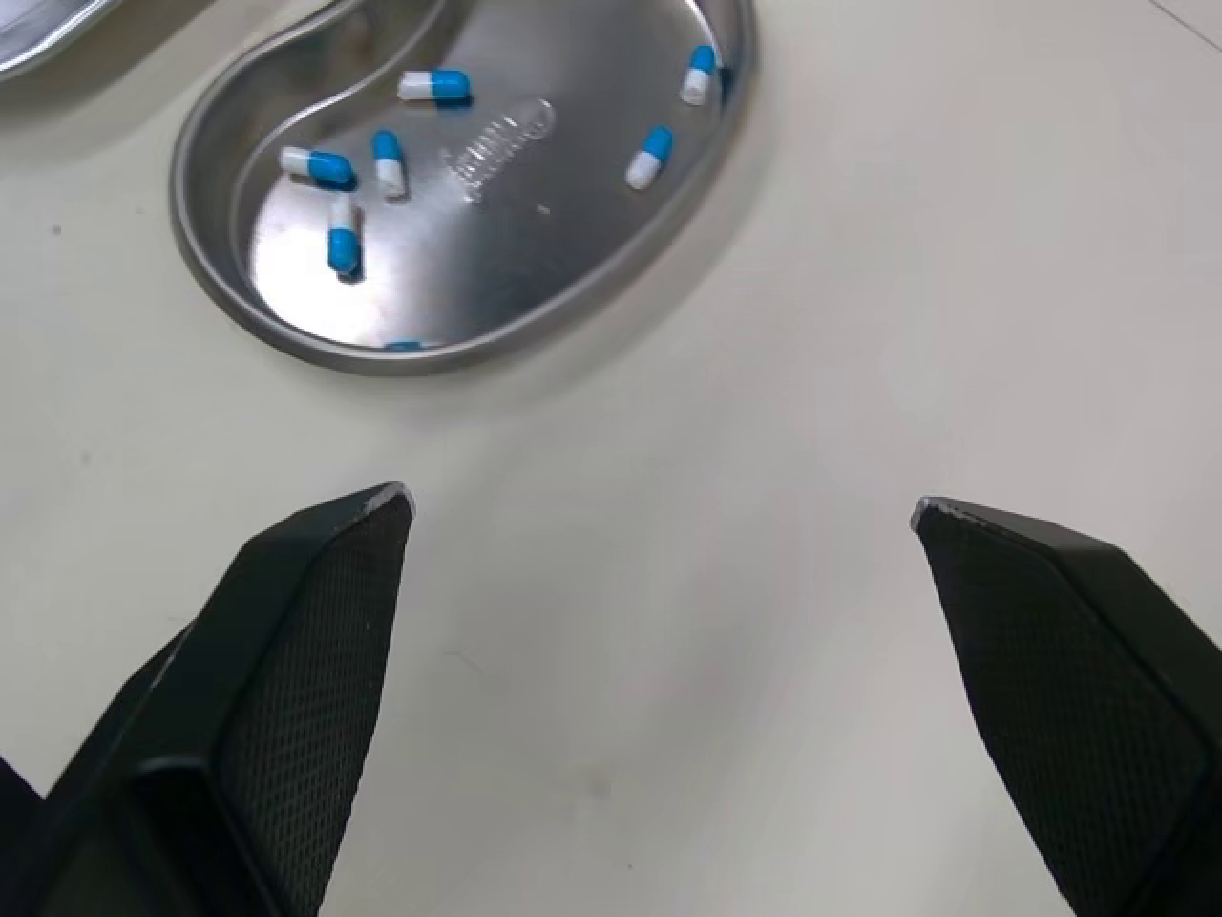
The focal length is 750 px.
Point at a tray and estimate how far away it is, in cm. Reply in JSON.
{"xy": [503, 247], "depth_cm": 21.3}
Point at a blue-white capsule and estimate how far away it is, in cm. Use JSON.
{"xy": [701, 67], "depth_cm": 22.6}
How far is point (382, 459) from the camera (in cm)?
20.4
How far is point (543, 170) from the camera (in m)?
0.22
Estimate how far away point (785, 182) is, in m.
0.23
